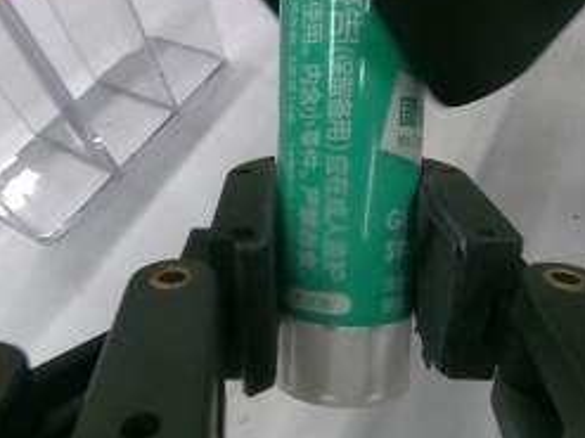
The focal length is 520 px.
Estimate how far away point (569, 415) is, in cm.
6.3
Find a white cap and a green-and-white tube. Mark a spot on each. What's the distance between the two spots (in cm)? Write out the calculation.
White cap: pixel (342, 363), depth ≈ 9.9 cm
Green-and-white tube: pixel (351, 93), depth ≈ 9.1 cm
Difference in the image plane ≈ 4.9 cm
Depth difference = 9.9 - 9.1 = 0.8 cm
Total distance = sqrt(difference in the image plane^2 + depth difference^2) = sqrt(4.9^2 + 0.8^2) = 5.0 cm
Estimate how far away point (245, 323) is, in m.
0.086
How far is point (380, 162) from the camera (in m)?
0.094
